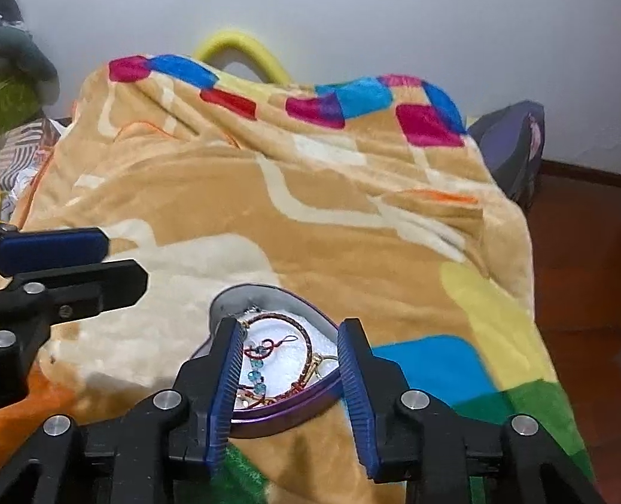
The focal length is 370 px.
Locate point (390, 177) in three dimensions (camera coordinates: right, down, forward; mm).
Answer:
(115, -106, 515)

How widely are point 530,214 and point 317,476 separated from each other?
1.422 metres

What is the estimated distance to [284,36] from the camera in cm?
120.5

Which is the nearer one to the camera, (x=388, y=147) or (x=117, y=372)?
(x=117, y=372)

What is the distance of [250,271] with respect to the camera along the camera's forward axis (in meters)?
0.301

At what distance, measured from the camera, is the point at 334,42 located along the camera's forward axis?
1208mm

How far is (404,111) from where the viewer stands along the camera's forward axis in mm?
615

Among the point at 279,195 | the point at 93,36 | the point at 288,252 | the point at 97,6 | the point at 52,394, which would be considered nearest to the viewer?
the point at 52,394

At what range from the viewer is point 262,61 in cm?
124.5

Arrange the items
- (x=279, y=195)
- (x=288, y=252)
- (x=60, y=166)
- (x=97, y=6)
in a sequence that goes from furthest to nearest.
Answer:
(x=97, y=6)
(x=60, y=166)
(x=279, y=195)
(x=288, y=252)

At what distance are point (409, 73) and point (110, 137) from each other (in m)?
1.140

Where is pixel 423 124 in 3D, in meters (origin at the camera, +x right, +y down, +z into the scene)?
(0.202, -0.221, 0.602)

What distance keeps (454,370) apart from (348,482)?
0.342ft

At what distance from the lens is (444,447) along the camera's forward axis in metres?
0.065

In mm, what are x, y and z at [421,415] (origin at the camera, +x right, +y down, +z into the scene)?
(26, 37, 75)

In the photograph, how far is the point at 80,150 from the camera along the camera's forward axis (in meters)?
0.514

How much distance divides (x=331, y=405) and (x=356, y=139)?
500 mm

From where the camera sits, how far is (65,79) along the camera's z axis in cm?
131.9

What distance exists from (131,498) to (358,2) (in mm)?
1409

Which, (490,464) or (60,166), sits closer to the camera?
(490,464)

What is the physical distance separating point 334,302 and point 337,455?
0.116 metres

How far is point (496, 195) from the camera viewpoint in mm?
481
